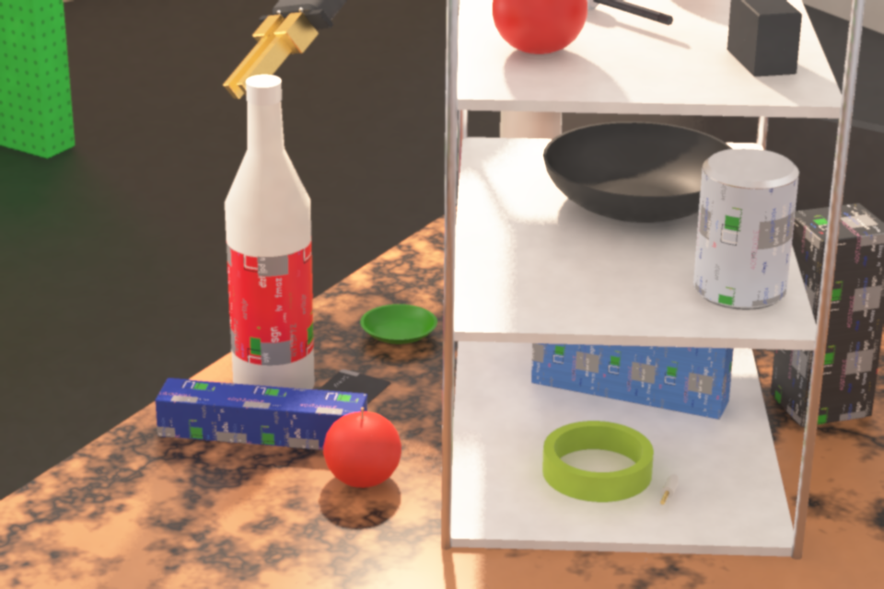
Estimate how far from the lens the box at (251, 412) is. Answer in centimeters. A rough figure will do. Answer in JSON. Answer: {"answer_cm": 167}
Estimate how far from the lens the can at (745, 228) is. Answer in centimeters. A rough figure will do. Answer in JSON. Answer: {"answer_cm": 146}
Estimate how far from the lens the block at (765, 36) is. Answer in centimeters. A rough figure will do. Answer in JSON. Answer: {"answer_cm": 141}
